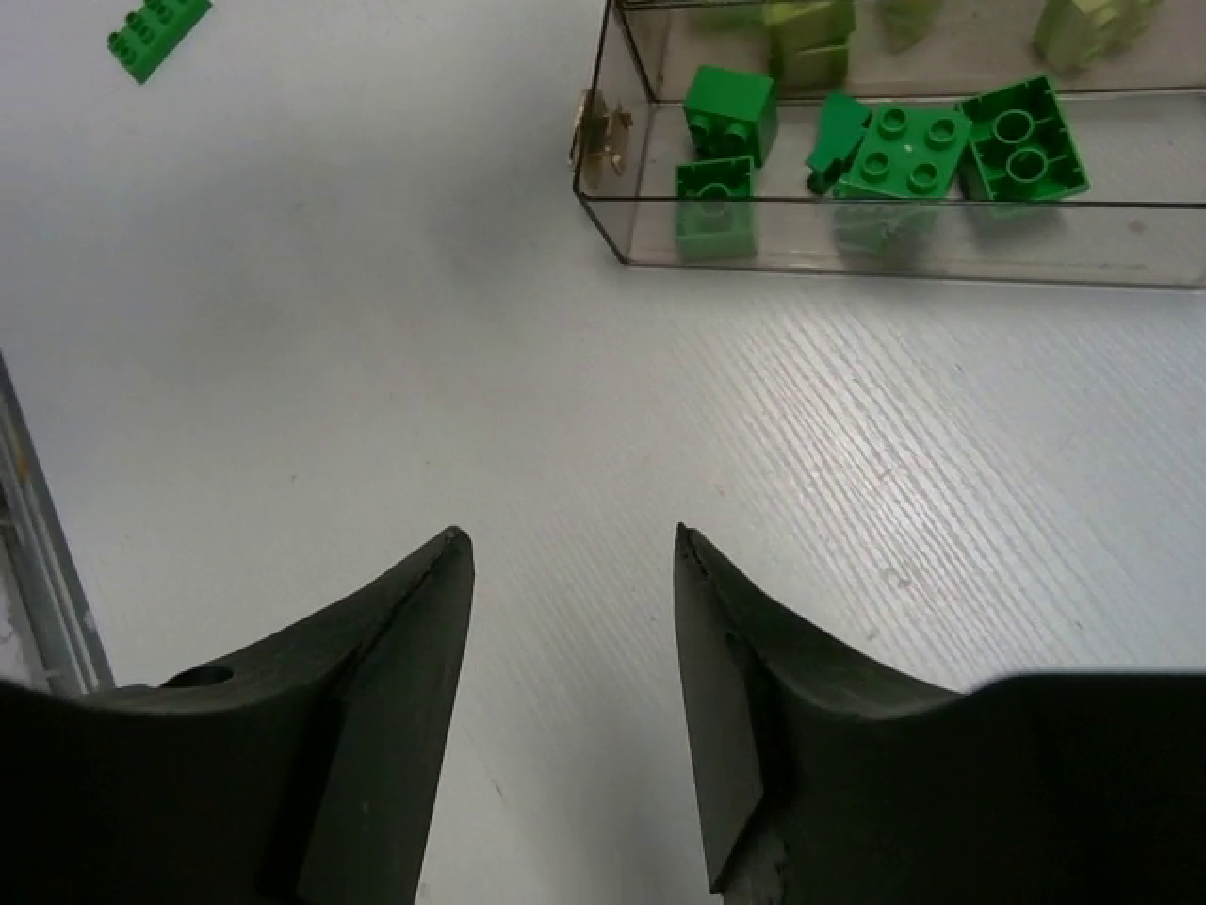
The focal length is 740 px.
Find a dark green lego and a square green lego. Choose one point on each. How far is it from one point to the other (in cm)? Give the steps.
Dark green lego: pixel (713, 217), depth ≈ 26.6 cm
Square green lego: pixel (730, 108), depth ≈ 28.7 cm
Gap across the image ≈ 5.1 cm
Depth gap = 28.7 - 26.6 = 2.1 cm
Total distance = sqrt(gap across the image^2 + depth gap^2) = sqrt(5.1^2 + 2.1^2) = 5.5 cm
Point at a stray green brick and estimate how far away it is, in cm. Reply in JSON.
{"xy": [153, 32], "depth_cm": 42.6}
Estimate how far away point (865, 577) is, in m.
0.27
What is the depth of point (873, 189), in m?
0.25
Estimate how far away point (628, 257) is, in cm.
32.0
